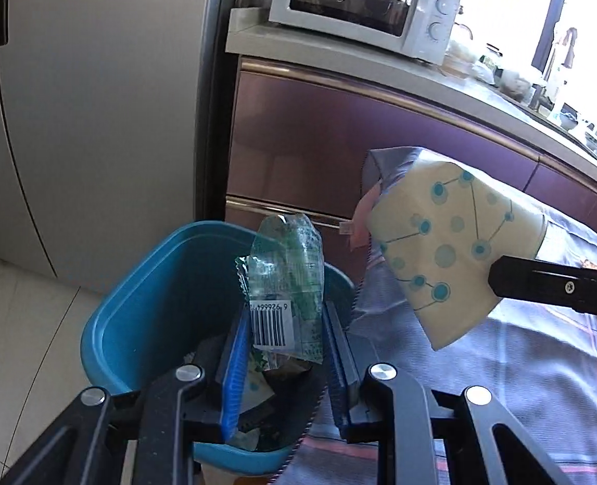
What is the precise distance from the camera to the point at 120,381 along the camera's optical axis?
178mm

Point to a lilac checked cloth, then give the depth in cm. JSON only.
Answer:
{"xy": [527, 380], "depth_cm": 17.8}

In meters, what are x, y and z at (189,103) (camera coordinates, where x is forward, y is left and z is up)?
(0.490, 0.185, 0.237)

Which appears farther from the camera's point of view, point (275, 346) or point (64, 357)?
point (64, 357)

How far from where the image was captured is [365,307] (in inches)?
9.52

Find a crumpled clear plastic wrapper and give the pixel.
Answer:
(287, 281)

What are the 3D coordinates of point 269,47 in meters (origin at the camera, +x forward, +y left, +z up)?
(0.502, 0.048, 0.353)

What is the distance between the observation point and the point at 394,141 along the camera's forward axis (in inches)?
24.22

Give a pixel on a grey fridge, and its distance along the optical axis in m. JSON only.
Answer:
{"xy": [82, 65], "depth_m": 0.422}

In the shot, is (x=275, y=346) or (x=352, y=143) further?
(x=352, y=143)

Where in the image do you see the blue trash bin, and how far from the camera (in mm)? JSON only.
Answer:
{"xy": [154, 305], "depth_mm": 284}

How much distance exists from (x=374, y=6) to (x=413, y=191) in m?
0.702

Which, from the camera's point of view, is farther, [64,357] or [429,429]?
[64,357]

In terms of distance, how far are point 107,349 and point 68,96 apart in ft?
1.774

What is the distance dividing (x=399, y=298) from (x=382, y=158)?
0.302m

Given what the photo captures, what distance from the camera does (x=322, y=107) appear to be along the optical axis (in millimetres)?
581

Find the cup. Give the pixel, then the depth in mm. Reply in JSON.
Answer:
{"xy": [451, 254], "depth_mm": 138}

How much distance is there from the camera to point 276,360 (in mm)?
127

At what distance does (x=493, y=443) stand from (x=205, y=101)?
59.5 centimetres

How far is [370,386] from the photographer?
0.252 ft

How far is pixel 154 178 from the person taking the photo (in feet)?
1.950

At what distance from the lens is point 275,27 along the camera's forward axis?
0.628m
